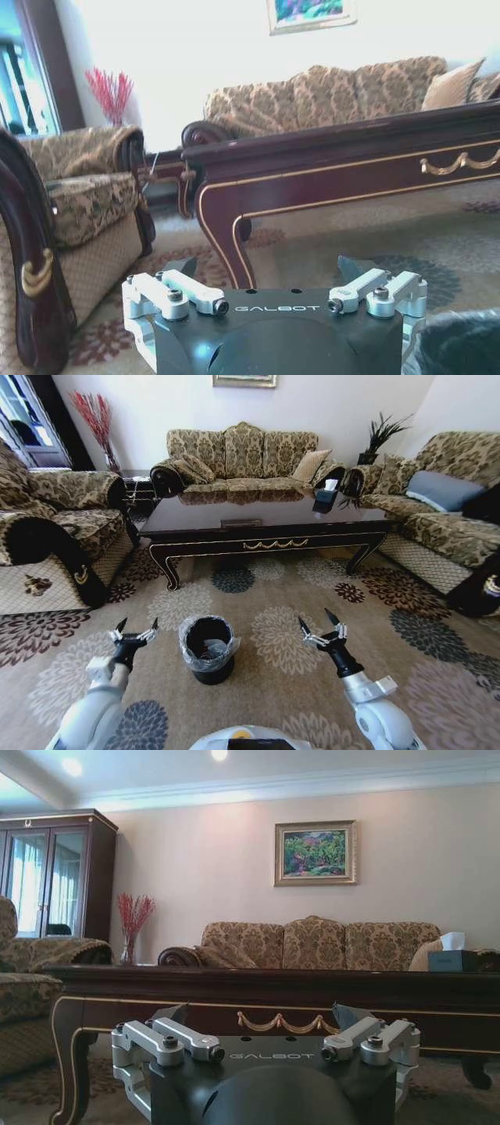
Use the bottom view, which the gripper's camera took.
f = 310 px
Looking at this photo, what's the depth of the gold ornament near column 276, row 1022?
0.84 m

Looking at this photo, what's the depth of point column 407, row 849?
2.87 m

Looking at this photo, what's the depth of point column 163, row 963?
2.21 m

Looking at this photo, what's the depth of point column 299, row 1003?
0.83 m

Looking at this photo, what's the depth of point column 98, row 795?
3.53 m

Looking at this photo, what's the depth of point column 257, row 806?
3.18 m

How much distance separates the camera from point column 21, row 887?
3.16 m

